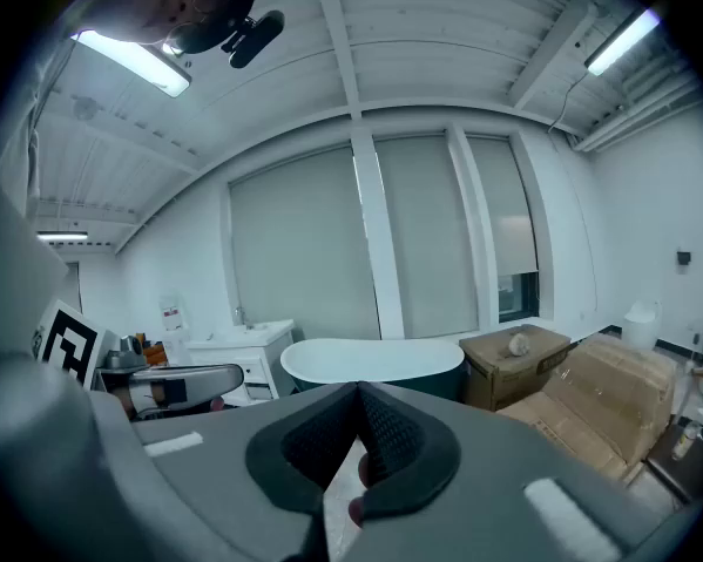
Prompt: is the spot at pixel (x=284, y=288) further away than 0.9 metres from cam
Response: Yes

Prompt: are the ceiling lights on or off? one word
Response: On

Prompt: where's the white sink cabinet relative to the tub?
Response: left of the tub

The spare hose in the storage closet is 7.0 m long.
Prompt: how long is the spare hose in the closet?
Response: The spare hose is 7.0 m long.

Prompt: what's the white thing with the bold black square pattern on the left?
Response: It's a printed fiducial marker, like an AR tag.

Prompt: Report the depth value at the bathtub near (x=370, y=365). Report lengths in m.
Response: 1.47 metres or so.

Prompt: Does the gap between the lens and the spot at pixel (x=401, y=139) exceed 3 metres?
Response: No

